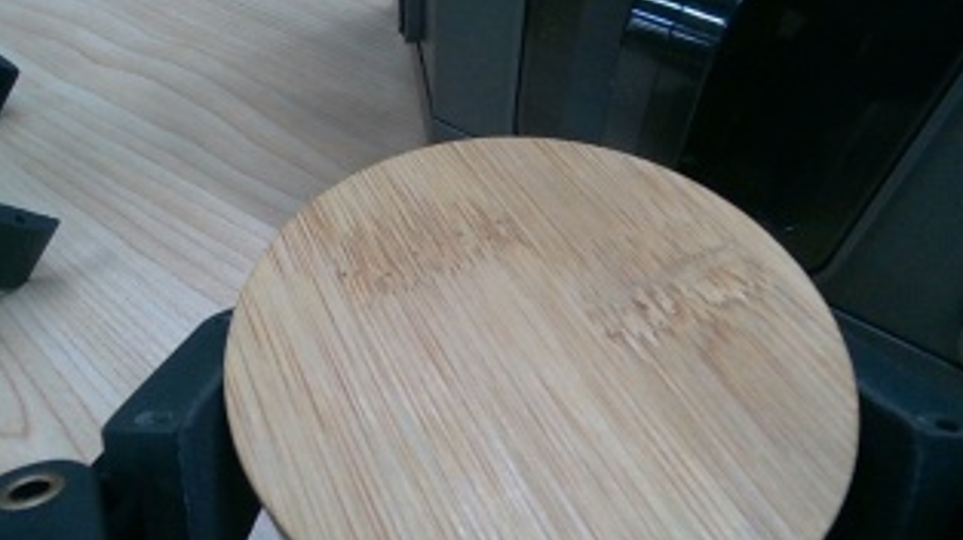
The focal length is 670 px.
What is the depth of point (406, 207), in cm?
7.3
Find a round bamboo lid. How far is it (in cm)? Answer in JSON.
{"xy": [544, 381], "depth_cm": 5.9}
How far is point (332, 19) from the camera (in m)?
0.273
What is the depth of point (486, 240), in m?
0.070
